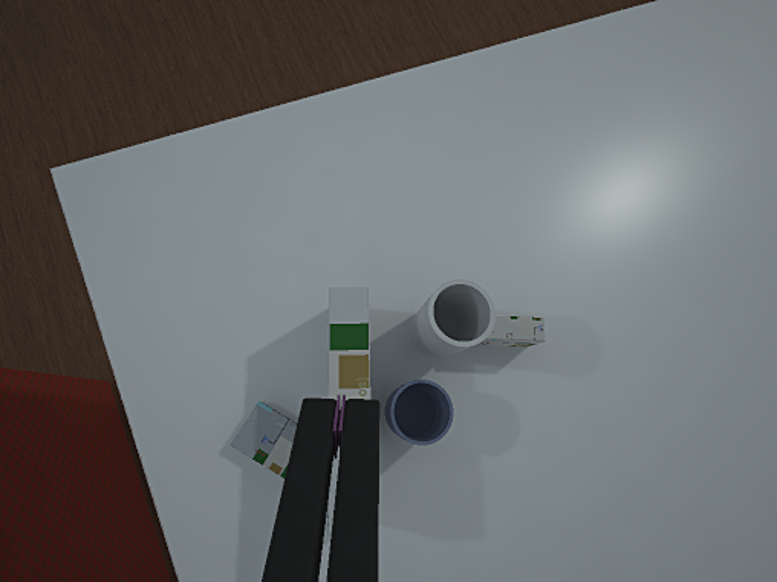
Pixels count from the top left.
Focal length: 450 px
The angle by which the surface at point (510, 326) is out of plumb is 90 deg.
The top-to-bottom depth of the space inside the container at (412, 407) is 1.6 inches.
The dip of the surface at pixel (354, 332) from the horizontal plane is 0 deg.
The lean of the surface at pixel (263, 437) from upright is 90 deg.
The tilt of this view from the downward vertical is 17 deg.
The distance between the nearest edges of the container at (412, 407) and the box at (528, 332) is 2.2 inches.
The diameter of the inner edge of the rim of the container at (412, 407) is 1.7 inches.
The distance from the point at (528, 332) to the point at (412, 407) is 4.5 inches.
